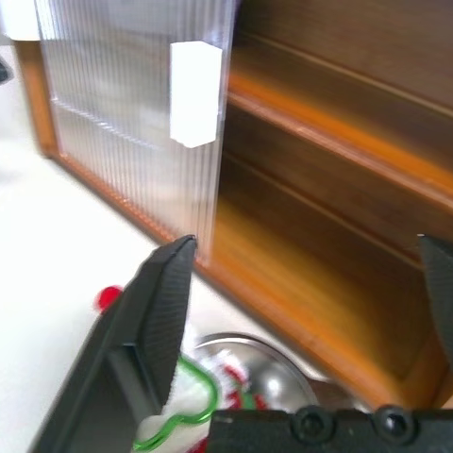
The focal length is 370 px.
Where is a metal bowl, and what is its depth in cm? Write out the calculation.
Location: (275, 377)
Endpoints: (249, 384), (276, 350)
Size in the image = sqrt((276 - 249)**2 + (384 - 350)**2) = 43 px
True size ~ 3.2 cm
Depth = focal length * true size / size in the image = 370 * 3.2 / 43 = 27.5 cm
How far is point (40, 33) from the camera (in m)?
0.326
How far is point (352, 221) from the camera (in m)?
0.397
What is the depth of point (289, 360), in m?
0.269
